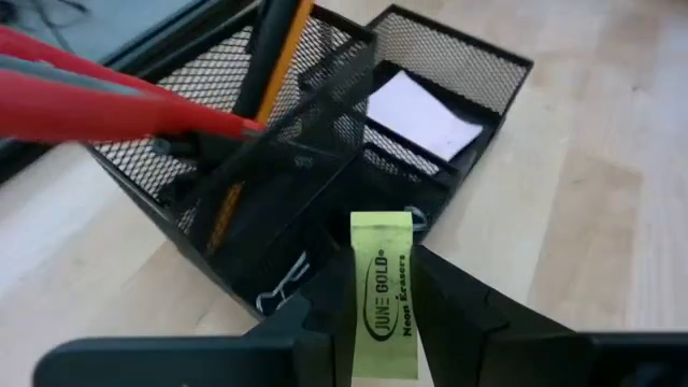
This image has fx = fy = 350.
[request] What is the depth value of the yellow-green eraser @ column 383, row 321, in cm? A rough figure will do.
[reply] 10 cm
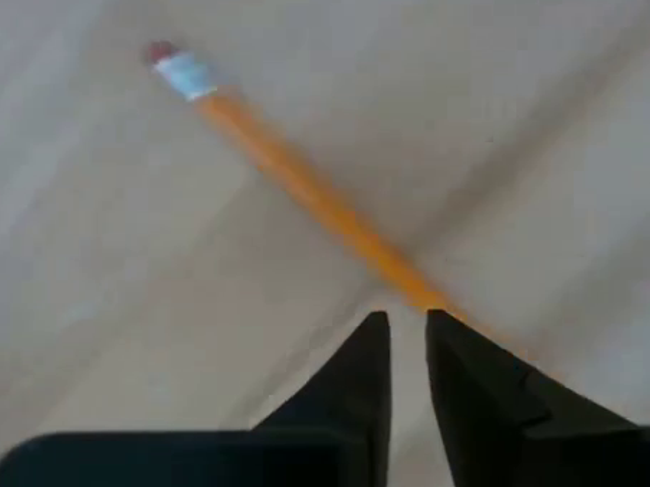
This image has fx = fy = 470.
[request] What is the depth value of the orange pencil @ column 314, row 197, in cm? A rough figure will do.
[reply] 15 cm
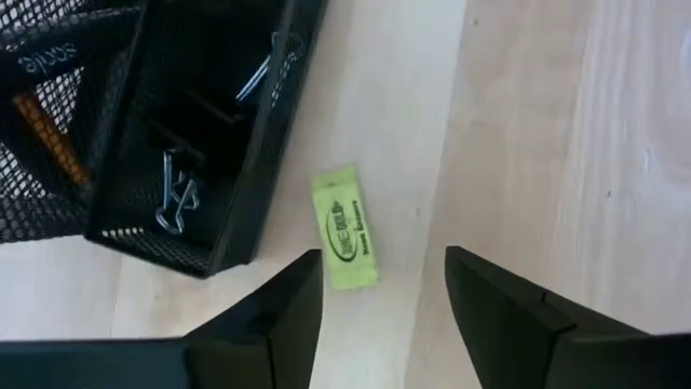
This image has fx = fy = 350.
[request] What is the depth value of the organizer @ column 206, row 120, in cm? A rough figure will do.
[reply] 14 cm
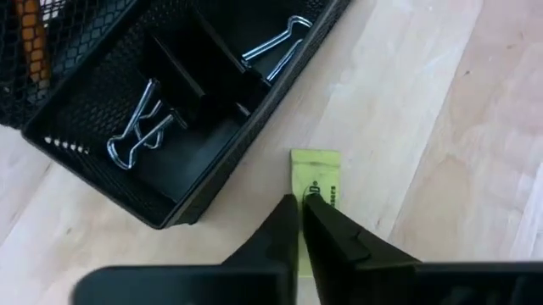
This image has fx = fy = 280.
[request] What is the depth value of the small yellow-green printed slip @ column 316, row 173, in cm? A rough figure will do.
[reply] 10 cm
